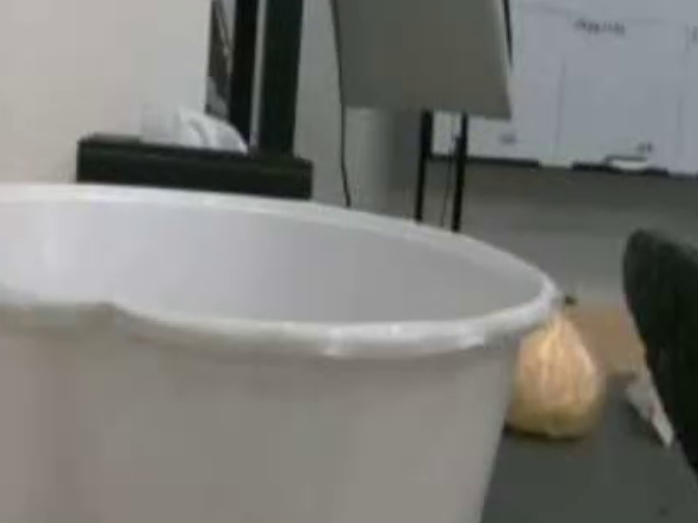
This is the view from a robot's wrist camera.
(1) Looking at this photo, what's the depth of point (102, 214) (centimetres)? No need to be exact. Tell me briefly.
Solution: In camera coordinates, point (102, 214) has a depth of 37 cm.
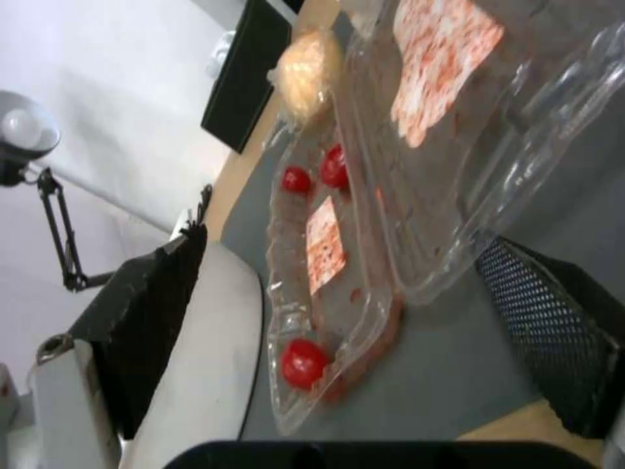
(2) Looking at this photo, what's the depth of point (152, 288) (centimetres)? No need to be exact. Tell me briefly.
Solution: In camera coordinates, point (152, 288) has a depth of 9 cm.
